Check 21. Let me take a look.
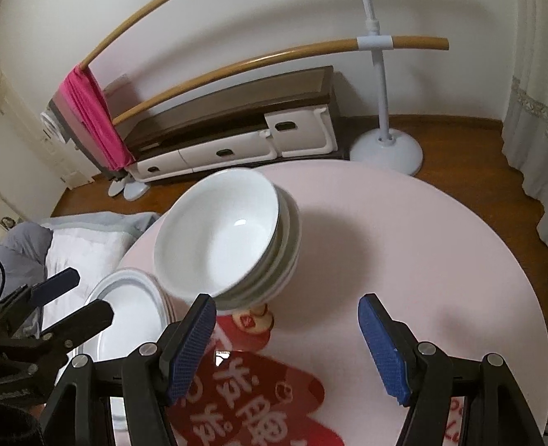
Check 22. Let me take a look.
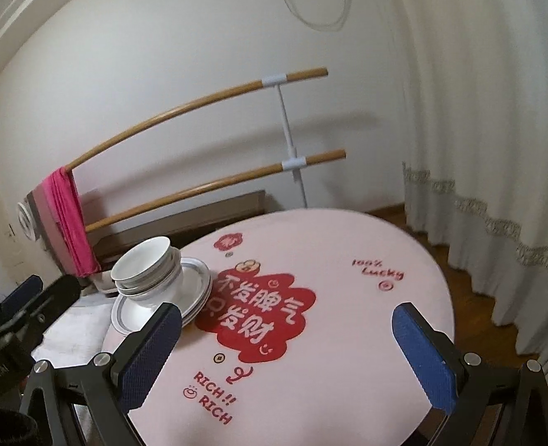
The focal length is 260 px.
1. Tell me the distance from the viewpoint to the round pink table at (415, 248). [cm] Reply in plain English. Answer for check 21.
Maybe 19.3 centimeters.
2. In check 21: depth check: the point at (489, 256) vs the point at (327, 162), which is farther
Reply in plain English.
The point at (327, 162) lies farther out.
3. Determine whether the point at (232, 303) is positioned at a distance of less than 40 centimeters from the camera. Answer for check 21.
Yep
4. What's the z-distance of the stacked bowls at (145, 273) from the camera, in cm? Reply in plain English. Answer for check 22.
Somewhere near 29.2 centimeters.
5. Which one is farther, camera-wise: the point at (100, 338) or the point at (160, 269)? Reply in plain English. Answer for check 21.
I think the point at (100, 338).
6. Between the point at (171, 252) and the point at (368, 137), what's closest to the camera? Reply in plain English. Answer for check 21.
The point at (171, 252), it seems.
